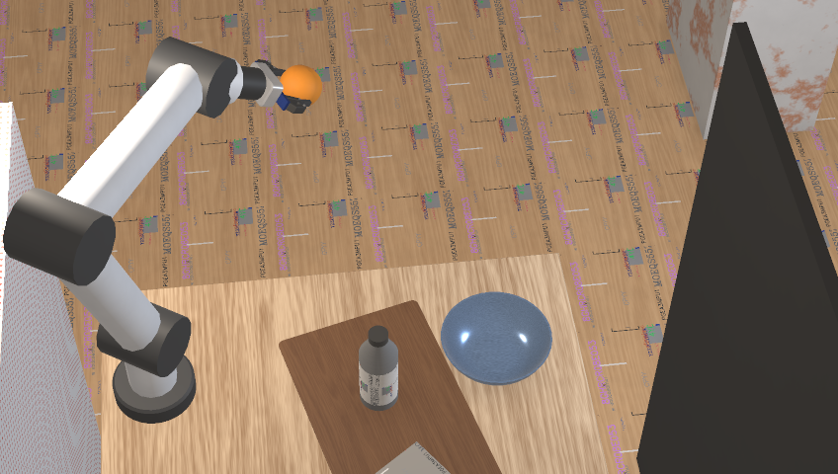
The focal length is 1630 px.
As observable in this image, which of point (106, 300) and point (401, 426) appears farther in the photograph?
point (401, 426)

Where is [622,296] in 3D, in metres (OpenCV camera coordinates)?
(0.436, 0.128, 3.499)

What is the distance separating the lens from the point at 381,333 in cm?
236.6

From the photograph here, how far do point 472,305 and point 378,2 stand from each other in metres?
1.68

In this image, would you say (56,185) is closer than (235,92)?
No

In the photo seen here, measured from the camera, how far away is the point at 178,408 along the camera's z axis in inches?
96.30

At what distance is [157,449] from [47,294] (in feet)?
0.94

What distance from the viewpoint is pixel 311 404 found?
2478 millimetres

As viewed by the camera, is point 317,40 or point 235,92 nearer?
point 235,92

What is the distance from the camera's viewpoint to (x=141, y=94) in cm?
385.8

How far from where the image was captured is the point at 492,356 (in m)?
2.53

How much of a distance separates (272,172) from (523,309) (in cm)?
129.0

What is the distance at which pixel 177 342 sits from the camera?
7.766ft

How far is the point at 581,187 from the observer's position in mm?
3692

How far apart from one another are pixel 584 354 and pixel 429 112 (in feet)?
2.49

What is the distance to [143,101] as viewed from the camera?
228.4cm

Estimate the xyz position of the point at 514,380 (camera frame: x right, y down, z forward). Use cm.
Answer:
(14.3, 21.6, 244.6)
